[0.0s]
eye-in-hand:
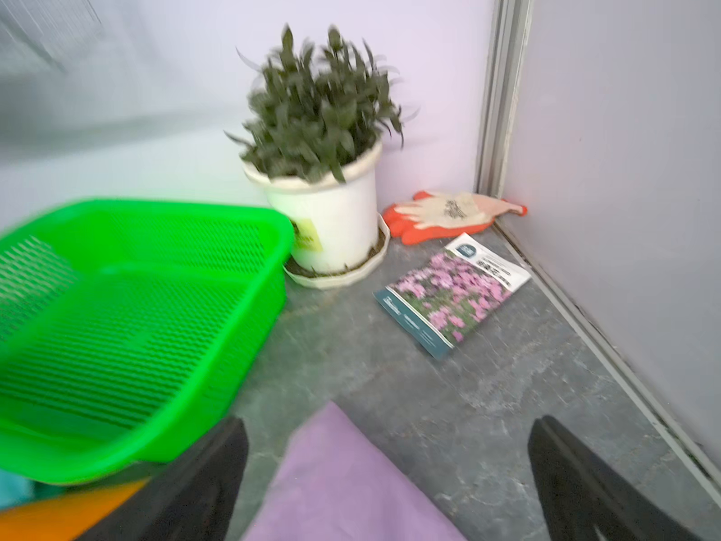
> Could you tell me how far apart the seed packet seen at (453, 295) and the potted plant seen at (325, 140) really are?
About 214 mm.
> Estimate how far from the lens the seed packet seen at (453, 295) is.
About 355 mm.
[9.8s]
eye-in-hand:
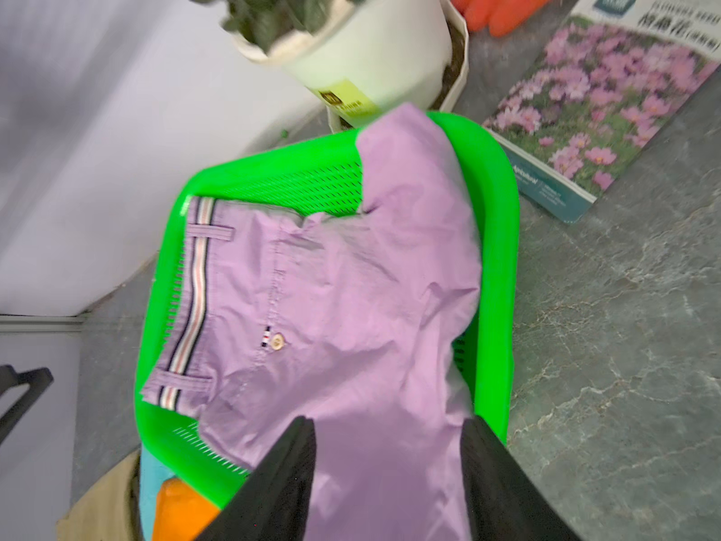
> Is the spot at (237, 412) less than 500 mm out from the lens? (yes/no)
Yes.
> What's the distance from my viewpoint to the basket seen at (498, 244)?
About 150 mm.
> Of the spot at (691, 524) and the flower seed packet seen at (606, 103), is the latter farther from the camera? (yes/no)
Yes.
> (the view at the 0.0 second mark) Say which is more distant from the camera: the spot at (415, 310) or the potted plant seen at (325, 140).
The spot at (415, 310).
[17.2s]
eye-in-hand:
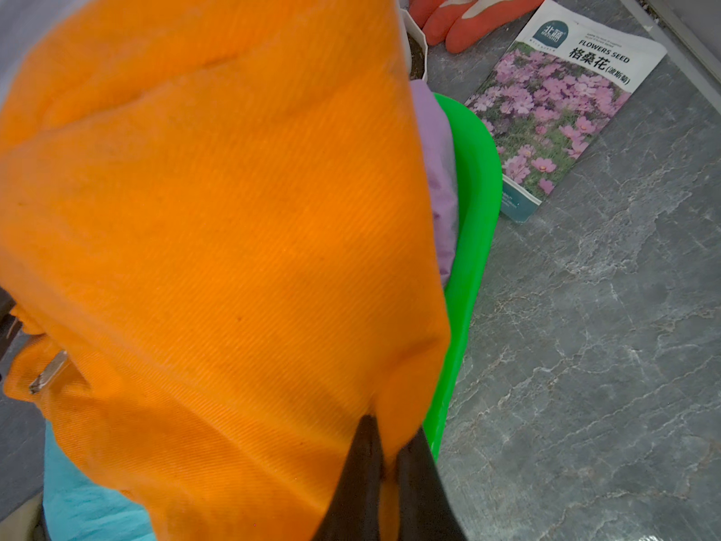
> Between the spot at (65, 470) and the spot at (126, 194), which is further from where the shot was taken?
The spot at (65, 470).
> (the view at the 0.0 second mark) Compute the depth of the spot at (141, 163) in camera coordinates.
About 416 mm.
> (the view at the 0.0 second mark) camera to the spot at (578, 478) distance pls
About 70 mm.
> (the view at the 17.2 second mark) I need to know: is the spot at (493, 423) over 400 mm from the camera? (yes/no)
No.
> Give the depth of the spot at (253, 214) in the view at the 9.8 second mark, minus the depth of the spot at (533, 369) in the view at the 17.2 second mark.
75 mm.
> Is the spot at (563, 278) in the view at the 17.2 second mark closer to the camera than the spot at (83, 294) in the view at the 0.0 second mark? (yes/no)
Yes.
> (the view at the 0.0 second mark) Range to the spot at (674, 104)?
About 233 mm.
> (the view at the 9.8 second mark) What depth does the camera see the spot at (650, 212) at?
About 187 mm.
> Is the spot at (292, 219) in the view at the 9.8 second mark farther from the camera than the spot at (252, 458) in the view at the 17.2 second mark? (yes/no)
Yes.
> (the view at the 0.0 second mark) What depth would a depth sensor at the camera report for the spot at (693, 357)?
About 260 mm.
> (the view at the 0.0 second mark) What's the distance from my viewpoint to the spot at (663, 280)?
About 272 mm.
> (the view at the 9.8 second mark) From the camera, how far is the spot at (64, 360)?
About 712 mm.
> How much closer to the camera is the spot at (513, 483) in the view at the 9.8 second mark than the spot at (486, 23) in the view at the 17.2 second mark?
206 mm.
